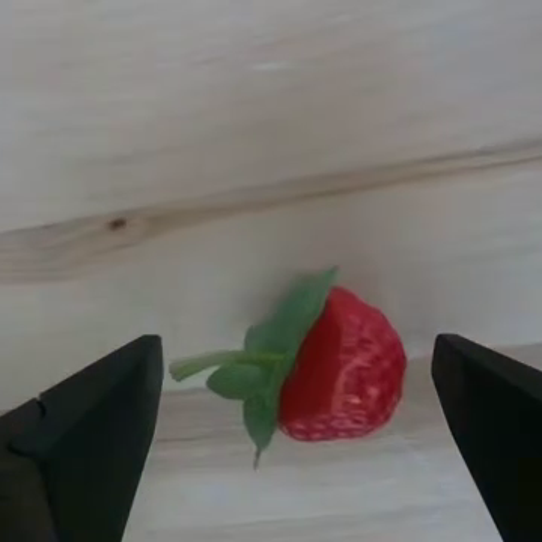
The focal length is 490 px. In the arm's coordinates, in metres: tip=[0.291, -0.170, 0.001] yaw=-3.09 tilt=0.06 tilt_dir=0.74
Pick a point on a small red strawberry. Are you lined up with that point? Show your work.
Small red strawberry: at (345, 381)
Spot straight below the gripper: (301, 359)
Error right in the image ≈ 0.007 m
Error up in the image ≈ 0.007 m (measured parallel to the ground, though from here the point appears below the landing spot)
Image right, in the arm's axes = (cos(yaw), sin(yaw)) = (cos(-3.09), sin(-3.09)) = (-0.999, -0.052)
Image up, in the arm's axes = (-sin(yaw), cos(yaw)) = (0.052, -0.999)
Move = error right · image right + error up · image up = 0.007 · (-0.999, -0.052) + 0.007 · (0.052, -0.999) = (-0.007, -0.007) m
Target = tip + move = (0.291, -0.170) + (-0.007, -0.007) = (0.284, -0.177) m
Distance to move = √((-0.007)² + (-0.007)²) = 0.010 m
Lined up (within 0.02 m)? 0.010 < 0.02, so yes
